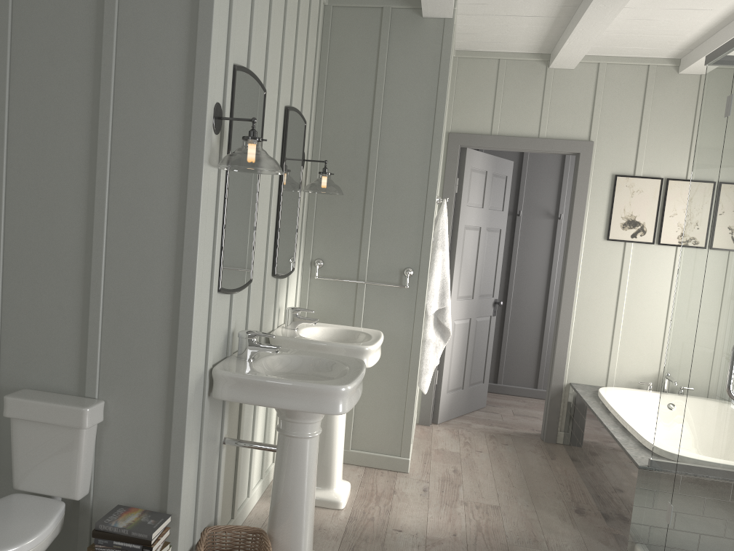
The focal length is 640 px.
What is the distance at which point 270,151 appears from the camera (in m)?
2.94

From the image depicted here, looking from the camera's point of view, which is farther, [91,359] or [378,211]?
[378,211]

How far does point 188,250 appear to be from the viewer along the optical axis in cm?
215

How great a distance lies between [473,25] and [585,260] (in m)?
1.81

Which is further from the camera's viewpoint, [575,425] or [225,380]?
[575,425]

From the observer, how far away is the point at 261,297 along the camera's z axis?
3043mm

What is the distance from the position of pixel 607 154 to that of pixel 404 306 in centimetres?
196

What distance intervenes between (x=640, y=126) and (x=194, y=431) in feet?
12.4

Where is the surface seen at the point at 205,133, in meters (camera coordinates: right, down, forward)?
(-0.54, -0.47, 2.12)

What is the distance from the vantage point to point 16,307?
2.26 metres

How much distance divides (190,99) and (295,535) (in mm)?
1713

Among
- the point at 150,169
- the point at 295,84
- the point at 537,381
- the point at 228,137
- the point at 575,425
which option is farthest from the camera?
the point at 537,381

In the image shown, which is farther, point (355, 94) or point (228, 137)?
point (355, 94)

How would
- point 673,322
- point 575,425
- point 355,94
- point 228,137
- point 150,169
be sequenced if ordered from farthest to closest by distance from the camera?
1. point 575,425
2. point 355,94
3. point 673,322
4. point 228,137
5. point 150,169

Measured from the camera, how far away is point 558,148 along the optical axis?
15.3 feet

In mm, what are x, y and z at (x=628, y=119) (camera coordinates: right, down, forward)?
(1817, -1082, 4626)

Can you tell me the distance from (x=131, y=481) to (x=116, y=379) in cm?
37

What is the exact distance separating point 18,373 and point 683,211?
425 centimetres

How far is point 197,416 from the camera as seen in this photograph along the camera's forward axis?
2327 millimetres

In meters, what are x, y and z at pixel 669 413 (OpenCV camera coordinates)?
(1.35, 0.61, 2.96)

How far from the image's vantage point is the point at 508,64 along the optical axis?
469 cm

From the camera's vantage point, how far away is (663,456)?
117 inches

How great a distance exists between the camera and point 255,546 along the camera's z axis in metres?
2.57
